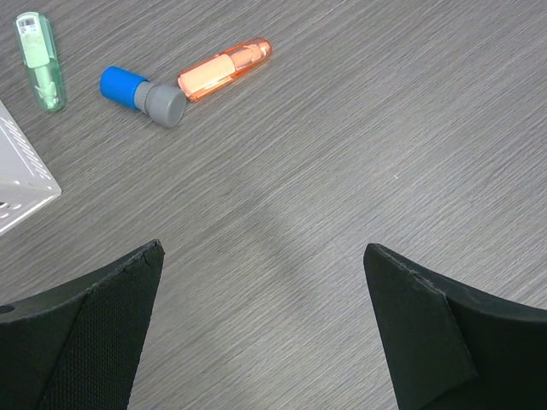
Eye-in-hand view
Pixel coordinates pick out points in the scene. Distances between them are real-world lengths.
How far does point (x=438, y=225) sit from point (x=204, y=137)? -> Roughly 0.22 metres.
Find the depth of point (x=409, y=114). -> Roughly 0.30 metres.
Let me know the depth of point (x=27, y=262). -> Roughly 0.28 metres.
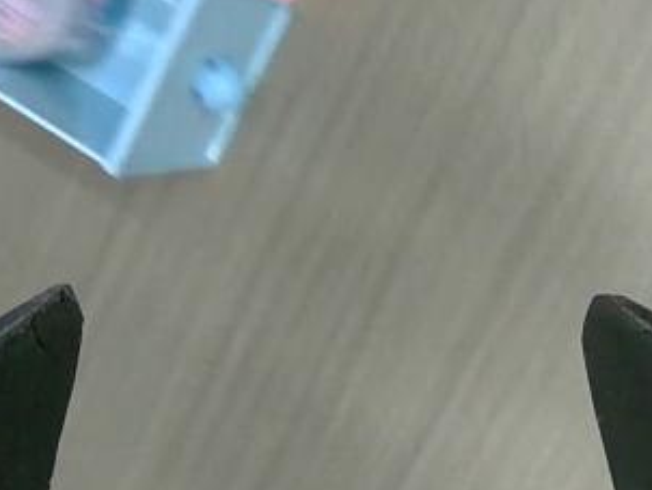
How far does point (x=650, y=119) sit from point (x=98, y=413)? -> Roughly 0.26 metres.
Find the depth of point (x=545, y=44). -> Roughly 0.31 metres.
Let me know the depth of point (x=242, y=141). -> Roughly 0.34 metres.
